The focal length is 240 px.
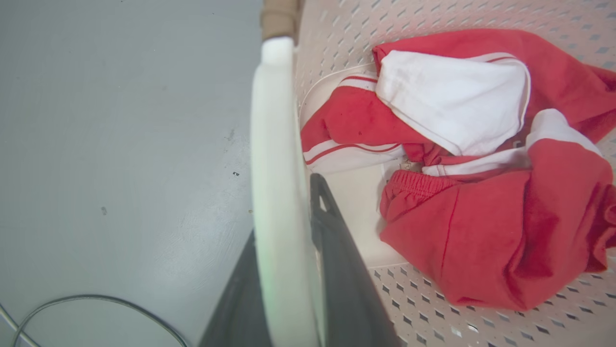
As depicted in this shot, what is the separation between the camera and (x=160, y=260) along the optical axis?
335 millimetres

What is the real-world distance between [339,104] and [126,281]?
396mm

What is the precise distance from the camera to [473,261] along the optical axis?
175 millimetres

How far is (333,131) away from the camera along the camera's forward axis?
0.22m

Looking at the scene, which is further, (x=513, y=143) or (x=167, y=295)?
(x=167, y=295)

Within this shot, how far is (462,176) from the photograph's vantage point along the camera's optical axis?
216mm

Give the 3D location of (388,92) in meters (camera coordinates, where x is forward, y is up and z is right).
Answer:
(0.207, 0.064, 0.071)

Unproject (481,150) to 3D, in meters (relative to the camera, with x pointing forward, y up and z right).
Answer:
(0.216, 0.015, 0.163)

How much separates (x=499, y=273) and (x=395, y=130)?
0.14 metres

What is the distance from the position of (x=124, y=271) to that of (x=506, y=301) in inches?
18.11

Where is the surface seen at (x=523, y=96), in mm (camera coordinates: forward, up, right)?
(201, 61, 192)

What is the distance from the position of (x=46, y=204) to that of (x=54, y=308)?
0.570 ft

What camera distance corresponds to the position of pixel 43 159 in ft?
1.10

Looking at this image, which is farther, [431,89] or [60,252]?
[60,252]

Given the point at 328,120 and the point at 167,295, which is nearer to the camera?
the point at 328,120

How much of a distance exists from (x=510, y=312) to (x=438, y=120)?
17.4 cm

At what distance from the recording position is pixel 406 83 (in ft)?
0.66

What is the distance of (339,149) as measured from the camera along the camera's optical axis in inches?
9.11

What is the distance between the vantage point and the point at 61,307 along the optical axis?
13.93 inches

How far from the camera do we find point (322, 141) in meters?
0.23

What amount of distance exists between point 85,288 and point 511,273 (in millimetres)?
551
